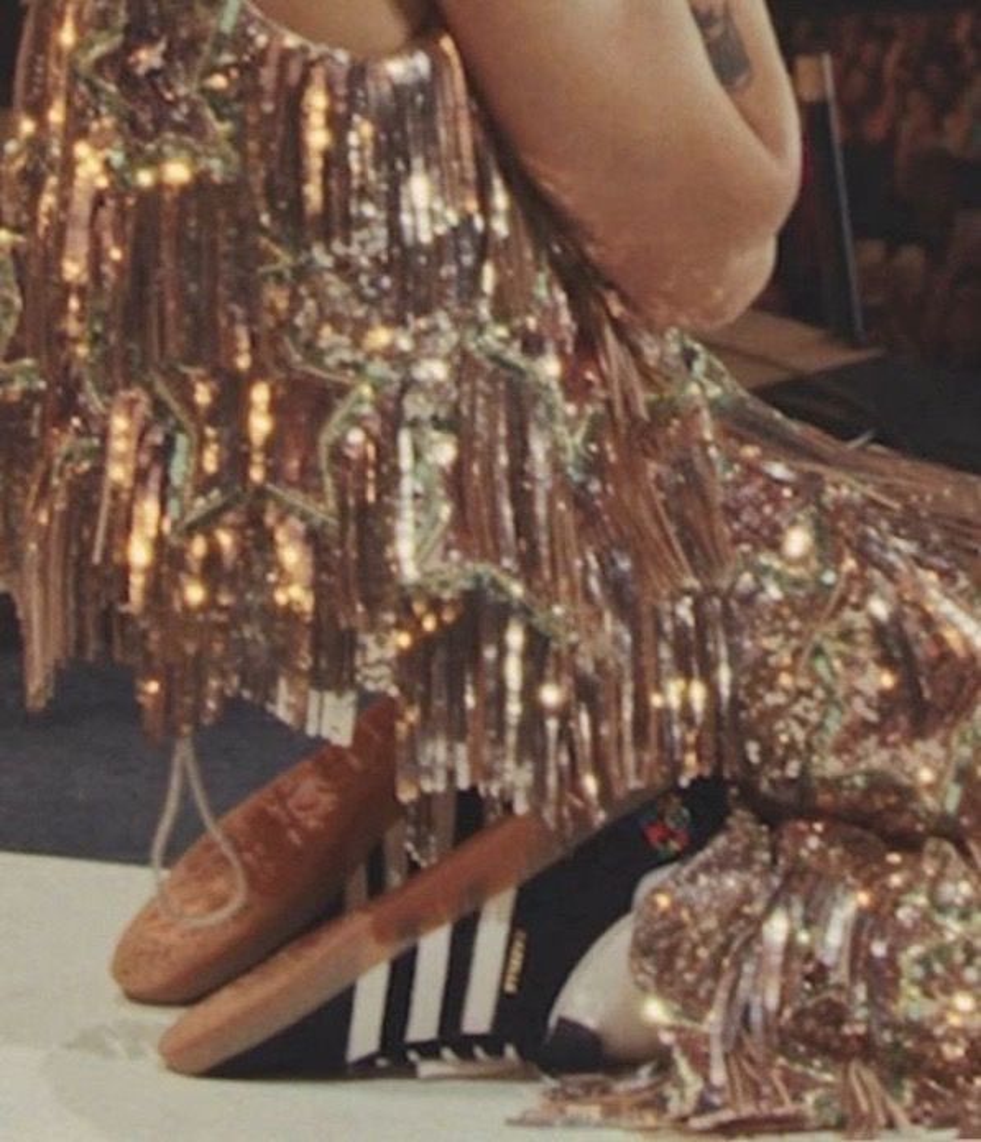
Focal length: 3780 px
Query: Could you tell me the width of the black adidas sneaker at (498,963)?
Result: I'd estimate 0.12 meters.
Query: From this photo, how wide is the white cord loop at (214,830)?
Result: 0.04 meters
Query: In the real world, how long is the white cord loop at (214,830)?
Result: About 0.09 meters.
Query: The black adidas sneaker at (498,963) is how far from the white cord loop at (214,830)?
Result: About 0.18 meters.
